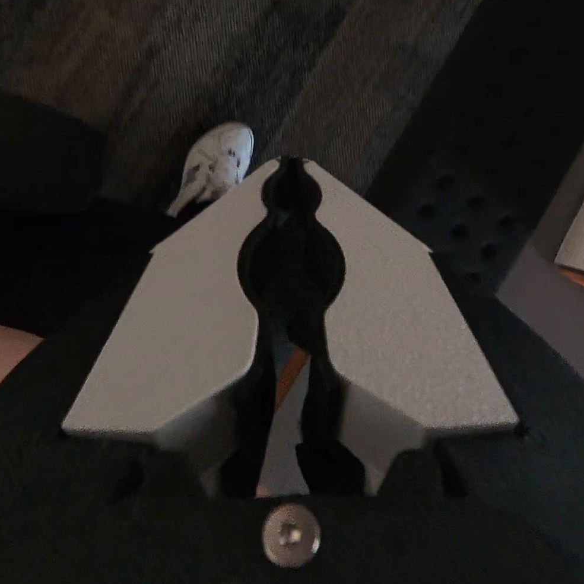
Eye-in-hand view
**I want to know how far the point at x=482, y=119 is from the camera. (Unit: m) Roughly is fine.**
About 0.28m.

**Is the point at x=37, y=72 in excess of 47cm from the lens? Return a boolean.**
True

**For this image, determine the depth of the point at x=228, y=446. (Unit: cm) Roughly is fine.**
About 8cm.

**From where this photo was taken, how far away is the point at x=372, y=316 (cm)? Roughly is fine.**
About 8cm.

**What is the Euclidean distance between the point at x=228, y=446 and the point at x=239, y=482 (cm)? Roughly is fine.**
About 24cm.

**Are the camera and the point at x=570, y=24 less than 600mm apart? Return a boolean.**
True

